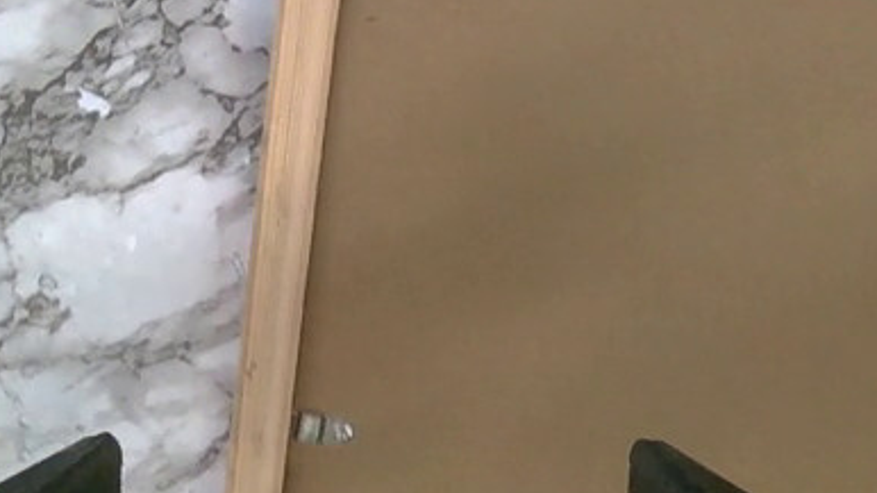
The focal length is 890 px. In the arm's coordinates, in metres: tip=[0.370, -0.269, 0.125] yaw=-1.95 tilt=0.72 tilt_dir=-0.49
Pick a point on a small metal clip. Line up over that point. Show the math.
Small metal clip: pixel (312, 428)
Going straight down, the gripper lands at: (355, 359)
Error right in the picture ≈ -0.012 m
Error up in the picture ≈ -0.020 m
Picture right, in the arm's axes = (cos(yaw), sin(yaw)) = (cos(-1.95), sin(-1.95)) = (-0.370, -0.929)
Picture up, in the arm's axes = (-sin(yaw), cos(yaw)) = (0.929, -0.370)
Move = error right * picture right + error up * picture up = -0.012 * (-0.370, -0.929) + (-0.020) * (0.929, -0.370) = (-0.014, 0.019) m
New position = tip + move = (0.370, -0.269) + (-0.014, 0.019) = (0.356, -0.250) m
Distance to move = sqrt((-0.014)^2 + 0.019^2) = 0.024 m
Lined up before the move (within 0.02 m)? 0.024 >= 0.02, so no
